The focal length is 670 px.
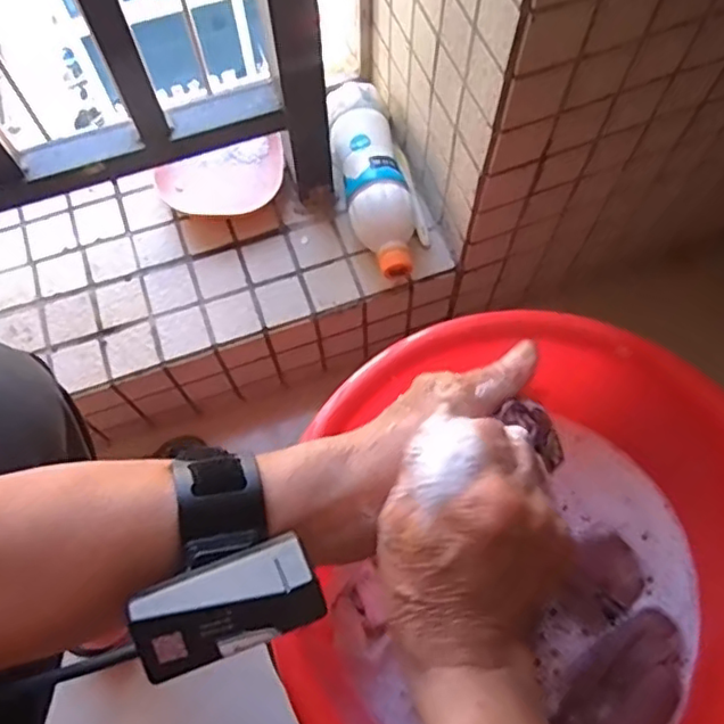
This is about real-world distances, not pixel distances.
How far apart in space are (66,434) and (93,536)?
0.327 ft

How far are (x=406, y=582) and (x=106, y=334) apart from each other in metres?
0.462

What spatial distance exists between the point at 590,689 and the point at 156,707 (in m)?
0.397

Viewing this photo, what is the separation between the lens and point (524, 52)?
41.8 cm

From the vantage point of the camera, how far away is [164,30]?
20.19 inches

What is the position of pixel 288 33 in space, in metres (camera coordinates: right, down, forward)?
(-0.056, -0.251, 0.511)

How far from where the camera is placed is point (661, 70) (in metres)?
0.491

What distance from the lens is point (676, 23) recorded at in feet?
1.479

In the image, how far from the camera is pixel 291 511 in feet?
0.942

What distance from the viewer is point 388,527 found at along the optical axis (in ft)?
0.903

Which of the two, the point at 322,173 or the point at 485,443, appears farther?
the point at 322,173

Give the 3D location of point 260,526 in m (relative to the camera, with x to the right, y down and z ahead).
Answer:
(-0.043, 0.070, 0.283)

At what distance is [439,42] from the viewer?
520 millimetres

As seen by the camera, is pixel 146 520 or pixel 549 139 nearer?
pixel 146 520

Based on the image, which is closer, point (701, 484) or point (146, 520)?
point (146, 520)

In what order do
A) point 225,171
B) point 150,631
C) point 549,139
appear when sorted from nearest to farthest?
point 150,631 → point 549,139 → point 225,171

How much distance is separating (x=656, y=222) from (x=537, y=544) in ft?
1.868

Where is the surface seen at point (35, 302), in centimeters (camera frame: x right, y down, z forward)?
(-31.7, -5.8, 64.8)

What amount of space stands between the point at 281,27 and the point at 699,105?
0.347 m

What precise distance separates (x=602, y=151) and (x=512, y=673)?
448 millimetres

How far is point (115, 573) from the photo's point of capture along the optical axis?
25.9 cm

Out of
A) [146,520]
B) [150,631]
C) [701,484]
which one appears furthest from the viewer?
[701,484]

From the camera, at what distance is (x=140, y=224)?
0.680 m
